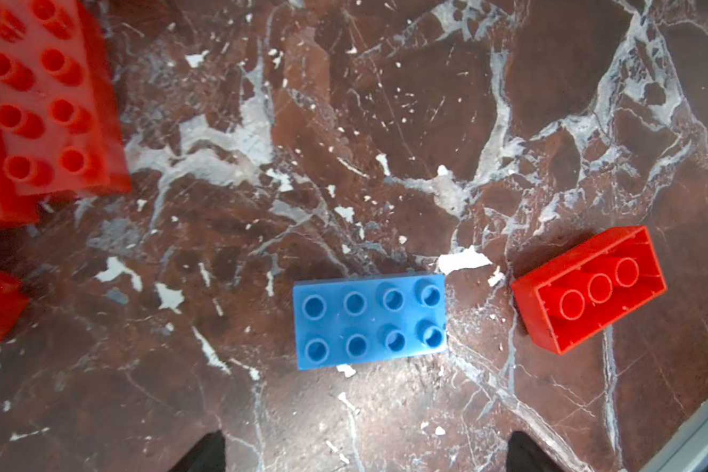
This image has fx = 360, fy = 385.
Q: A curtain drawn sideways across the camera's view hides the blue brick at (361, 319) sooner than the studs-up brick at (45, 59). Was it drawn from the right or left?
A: right
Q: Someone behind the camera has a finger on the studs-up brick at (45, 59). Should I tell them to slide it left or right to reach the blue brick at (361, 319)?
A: right
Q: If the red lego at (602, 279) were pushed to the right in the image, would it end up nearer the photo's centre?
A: no
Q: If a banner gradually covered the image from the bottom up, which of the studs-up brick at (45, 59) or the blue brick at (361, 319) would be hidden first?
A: the blue brick
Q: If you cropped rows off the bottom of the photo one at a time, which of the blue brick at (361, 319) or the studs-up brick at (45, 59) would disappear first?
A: the blue brick
